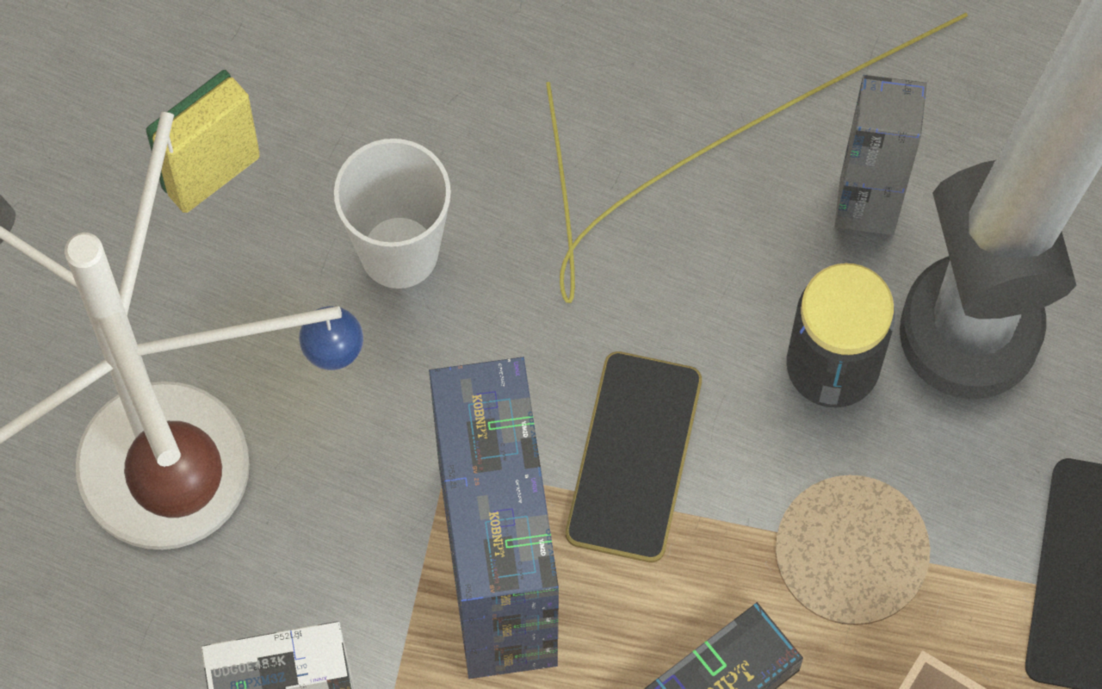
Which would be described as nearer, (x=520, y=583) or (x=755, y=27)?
(x=520, y=583)

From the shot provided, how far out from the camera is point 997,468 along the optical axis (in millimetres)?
2219

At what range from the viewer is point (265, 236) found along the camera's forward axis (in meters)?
2.275

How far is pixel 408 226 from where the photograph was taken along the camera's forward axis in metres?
2.273

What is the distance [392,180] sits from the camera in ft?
7.304

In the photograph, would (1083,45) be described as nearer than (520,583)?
Yes

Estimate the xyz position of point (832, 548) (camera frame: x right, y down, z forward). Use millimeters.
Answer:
(190, 138, 2194)

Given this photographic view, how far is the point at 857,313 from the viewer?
2127mm

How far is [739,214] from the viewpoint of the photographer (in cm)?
228.1

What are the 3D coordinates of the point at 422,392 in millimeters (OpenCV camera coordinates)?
(-89, 33, 2236)

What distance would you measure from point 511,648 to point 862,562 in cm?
25.5

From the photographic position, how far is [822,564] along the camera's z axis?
86.21 inches

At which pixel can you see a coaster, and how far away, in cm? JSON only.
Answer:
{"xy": [852, 549], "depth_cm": 219.3}

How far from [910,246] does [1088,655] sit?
0.315 metres

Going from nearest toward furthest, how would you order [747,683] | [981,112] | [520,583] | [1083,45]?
[1083,45], [520,583], [747,683], [981,112]

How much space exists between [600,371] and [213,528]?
287mm

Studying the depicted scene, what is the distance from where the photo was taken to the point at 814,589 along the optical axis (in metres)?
2.184

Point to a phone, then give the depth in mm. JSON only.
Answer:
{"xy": [634, 456], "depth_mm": 2211}

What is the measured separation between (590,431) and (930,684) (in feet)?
0.982
